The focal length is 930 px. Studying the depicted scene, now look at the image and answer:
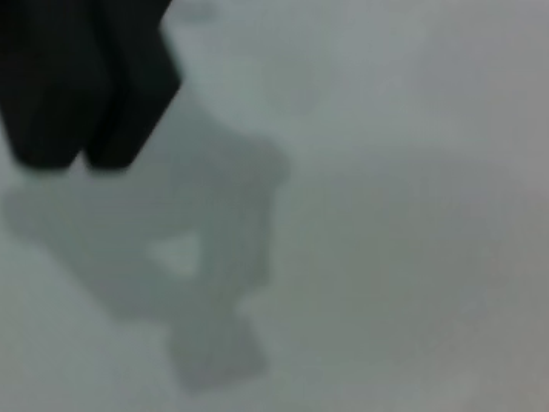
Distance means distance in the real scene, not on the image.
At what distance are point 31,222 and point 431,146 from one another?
0.448 ft

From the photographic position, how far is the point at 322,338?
27.8 centimetres

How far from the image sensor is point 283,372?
268mm

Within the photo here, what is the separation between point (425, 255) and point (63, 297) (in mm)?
118

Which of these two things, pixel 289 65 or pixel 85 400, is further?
pixel 289 65

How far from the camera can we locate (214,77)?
0.30 m

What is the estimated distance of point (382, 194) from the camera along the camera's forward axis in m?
0.31

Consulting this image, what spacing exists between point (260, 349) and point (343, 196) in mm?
62

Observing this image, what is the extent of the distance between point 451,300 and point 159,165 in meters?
0.10

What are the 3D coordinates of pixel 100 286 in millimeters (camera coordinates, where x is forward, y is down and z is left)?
(259, 23, 49)

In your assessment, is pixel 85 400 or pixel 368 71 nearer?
pixel 85 400

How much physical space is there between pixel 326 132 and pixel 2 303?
12.1 cm

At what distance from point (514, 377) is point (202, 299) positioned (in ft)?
0.34

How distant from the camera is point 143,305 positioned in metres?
0.26

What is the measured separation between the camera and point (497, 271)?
311 mm

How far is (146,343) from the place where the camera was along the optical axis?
0.842 feet

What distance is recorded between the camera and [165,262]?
0.882 ft

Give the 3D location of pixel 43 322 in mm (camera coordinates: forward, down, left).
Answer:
(250, 32, 63)

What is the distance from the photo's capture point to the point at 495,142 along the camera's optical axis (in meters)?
0.33

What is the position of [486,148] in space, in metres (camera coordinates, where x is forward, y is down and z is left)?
(0.325, -0.019, -0.071)
